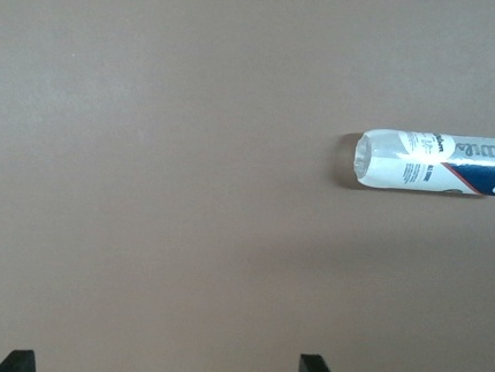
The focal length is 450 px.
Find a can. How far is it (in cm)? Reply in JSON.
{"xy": [393, 159], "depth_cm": 54.6}
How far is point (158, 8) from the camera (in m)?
0.584
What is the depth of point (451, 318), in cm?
65.2
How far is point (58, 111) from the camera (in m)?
0.608
